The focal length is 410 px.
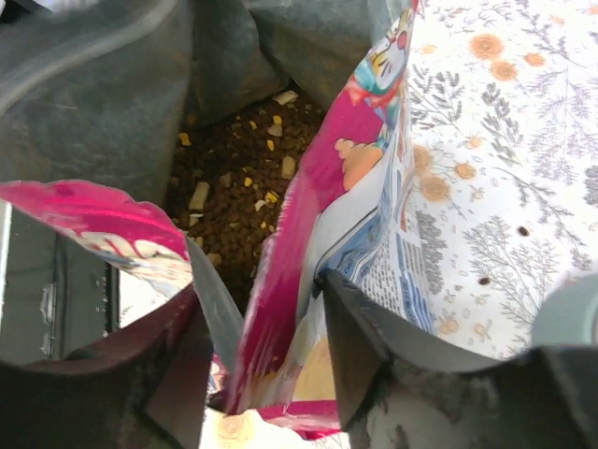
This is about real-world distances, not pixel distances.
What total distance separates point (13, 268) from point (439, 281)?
0.46 m

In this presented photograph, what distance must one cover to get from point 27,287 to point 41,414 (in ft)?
1.54

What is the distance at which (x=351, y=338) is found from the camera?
10.0cm

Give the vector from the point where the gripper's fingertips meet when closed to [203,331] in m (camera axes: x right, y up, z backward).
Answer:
(-0.017, -0.011, 0.035)

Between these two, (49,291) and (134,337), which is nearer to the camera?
(134,337)

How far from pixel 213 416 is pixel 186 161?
0.24m

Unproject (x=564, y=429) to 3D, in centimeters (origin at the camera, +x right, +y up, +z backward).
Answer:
(2.1, -1.6, -3.3)

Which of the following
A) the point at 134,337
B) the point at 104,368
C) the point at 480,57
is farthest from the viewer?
the point at 480,57

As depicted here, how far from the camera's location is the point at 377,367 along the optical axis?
75 mm

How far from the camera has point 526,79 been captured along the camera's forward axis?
0.48 metres

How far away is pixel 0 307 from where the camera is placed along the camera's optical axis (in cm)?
41.9

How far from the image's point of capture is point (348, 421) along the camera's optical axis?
105mm

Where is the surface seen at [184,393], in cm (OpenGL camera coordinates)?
(-2.7, -4.0, -9.2)

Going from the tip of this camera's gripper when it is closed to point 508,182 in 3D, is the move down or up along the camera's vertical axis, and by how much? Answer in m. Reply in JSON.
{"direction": "up", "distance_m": 0.063}

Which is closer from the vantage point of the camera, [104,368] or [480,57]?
[104,368]

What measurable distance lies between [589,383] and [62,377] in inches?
1.93

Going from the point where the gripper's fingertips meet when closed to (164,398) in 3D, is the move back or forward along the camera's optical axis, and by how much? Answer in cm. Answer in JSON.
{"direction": "back", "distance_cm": 7.2}

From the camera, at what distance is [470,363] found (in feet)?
0.22

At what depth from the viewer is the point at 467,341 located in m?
0.38

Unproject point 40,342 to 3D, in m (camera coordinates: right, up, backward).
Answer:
(-0.269, -0.123, -0.399)

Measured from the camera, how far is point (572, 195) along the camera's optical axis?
1.390 ft

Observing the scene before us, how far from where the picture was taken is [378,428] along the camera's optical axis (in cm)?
7.5

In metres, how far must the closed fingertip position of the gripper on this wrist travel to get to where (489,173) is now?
0.37

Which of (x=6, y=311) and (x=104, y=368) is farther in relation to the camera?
(x=6, y=311)

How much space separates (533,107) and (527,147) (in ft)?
0.18

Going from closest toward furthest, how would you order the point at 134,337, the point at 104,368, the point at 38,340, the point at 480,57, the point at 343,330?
the point at 104,368, the point at 134,337, the point at 343,330, the point at 38,340, the point at 480,57

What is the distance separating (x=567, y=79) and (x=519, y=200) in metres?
0.17
